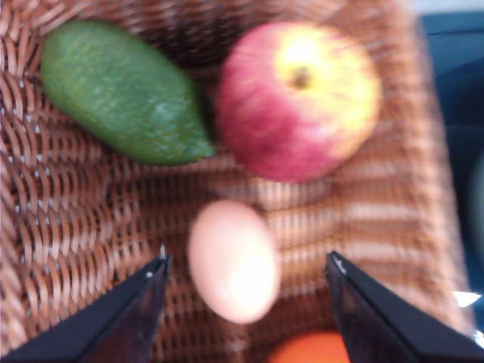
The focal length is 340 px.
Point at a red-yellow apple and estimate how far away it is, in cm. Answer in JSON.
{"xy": [298, 101], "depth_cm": 12.8}
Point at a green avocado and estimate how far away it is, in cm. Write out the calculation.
Pixel: (110, 81)
Endpoints: (99, 138), (160, 52)
Size in the image = √((160 - 99)² + (138 - 52)²) = 105 px
Physical size ≈ 4.6 cm
Depth = focal length × physical size / size in the image = 340 × 4.6 / 105 = 14.9 cm
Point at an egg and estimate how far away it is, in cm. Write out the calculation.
Pixel: (232, 249)
Endpoints: (234, 201), (234, 322)
Size in the image = 322 - 201 = 121 px
Physical size ≈ 5.7 cm
Depth = focal length × physical size / size in the image = 340 × 5.7 / 121 = 16.0 cm
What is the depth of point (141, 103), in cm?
14.1
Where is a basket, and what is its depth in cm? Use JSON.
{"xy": [88, 213], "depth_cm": 17.5}
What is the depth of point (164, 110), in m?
0.14
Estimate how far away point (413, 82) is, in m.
0.16
